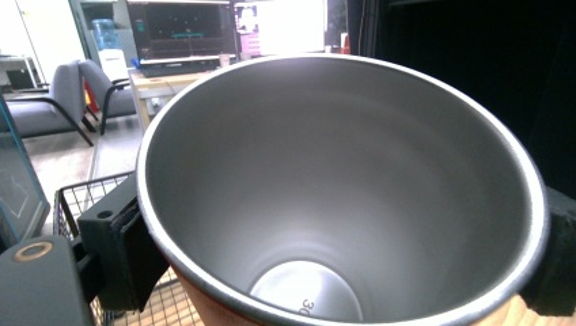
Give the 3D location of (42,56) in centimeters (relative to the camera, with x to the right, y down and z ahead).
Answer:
(-301.5, -131.4, 359.4)

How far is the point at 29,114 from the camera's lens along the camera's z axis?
2457mm

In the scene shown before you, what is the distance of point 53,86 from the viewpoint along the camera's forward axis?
2578 mm

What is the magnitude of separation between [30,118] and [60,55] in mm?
1702

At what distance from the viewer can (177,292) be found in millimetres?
356

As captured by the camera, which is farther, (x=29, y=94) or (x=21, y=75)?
(x=21, y=75)

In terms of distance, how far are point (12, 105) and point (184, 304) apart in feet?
10.107

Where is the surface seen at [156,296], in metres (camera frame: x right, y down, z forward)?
(-0.158, 0.160, 0.352)

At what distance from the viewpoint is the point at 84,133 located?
2766mm

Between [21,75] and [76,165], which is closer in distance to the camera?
[76,165]

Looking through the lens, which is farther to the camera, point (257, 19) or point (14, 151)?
point (257, 19)

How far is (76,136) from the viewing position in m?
3.039

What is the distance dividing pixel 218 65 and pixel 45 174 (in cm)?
158.3

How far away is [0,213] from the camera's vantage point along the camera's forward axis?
113.6cm

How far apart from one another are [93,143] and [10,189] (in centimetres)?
172.5

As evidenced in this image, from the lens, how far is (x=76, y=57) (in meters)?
3.749

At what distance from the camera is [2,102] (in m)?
1.375

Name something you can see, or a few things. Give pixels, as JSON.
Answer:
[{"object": "cup", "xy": [340, 197]}]
